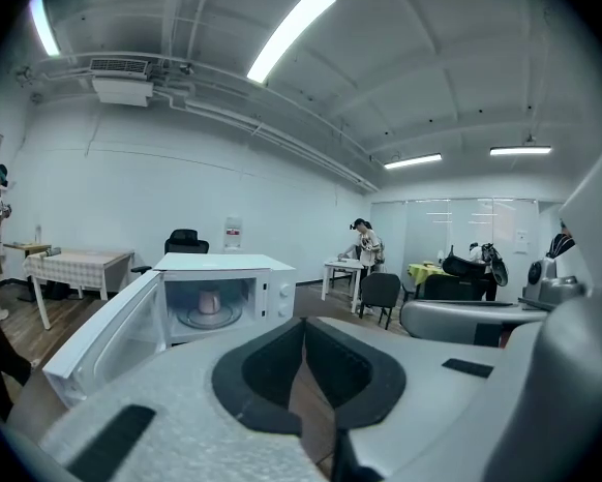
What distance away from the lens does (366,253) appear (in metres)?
2.443

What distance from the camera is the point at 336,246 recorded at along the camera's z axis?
4.079 metres

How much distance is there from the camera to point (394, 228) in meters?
3.966

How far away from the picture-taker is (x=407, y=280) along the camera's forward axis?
3561 mm

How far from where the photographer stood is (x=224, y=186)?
2.349 m

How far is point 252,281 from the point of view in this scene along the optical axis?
0.539 metres

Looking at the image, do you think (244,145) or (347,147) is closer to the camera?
(244,145)

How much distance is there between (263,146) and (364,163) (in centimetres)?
304.8

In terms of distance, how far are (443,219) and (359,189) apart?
8.313 ft

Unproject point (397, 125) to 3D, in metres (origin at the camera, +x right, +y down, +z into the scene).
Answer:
(2.128, -2.559, 2.666)

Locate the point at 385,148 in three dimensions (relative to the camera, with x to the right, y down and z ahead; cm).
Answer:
(205.7, -227.6, 323.4)

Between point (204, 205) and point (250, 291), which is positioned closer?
point (250, 291)

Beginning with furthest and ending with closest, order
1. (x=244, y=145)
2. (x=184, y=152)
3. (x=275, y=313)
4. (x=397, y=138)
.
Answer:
(x=397, y=138)
(x=244, y=145)
(x=184, y=152)
(x=275, y=313)

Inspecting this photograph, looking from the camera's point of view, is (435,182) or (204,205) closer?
(204,205)

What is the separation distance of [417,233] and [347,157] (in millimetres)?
2670

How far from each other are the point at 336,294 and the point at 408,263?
2183 millimetres

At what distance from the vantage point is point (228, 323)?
0.488 metres

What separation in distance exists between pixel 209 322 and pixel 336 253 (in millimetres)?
3846

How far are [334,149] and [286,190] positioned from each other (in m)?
1.709

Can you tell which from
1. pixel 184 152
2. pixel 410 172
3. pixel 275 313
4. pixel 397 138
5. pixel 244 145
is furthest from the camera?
pixel 410 172

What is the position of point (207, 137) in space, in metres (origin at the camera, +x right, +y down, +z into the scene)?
(-1.539, -1.713, 2.077)

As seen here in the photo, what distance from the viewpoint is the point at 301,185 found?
3.277 metres

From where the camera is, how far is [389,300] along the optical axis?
1.530 m
